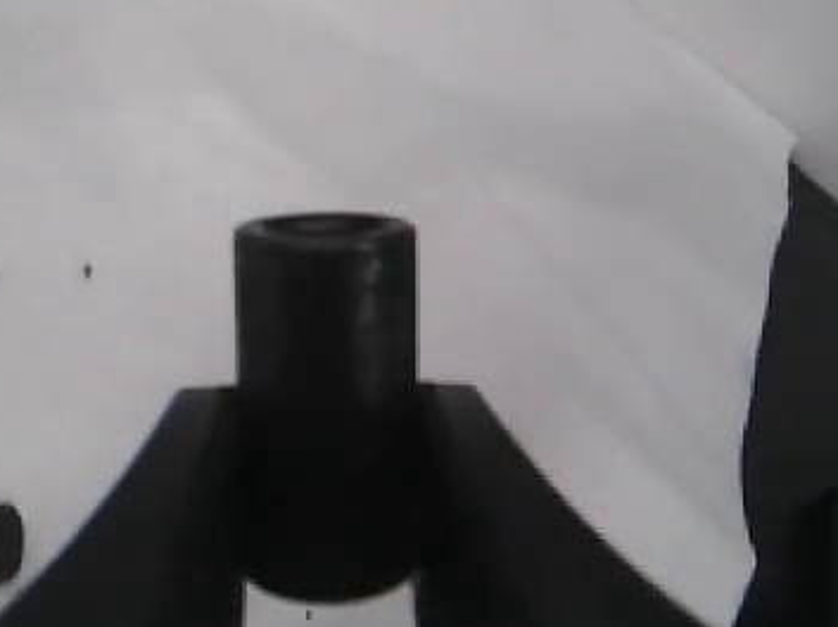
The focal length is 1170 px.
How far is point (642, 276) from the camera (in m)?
0.512
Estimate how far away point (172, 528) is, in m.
0.087
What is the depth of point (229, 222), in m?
0.387
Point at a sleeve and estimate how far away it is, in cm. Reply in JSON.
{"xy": [328, 393], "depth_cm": 10.6}
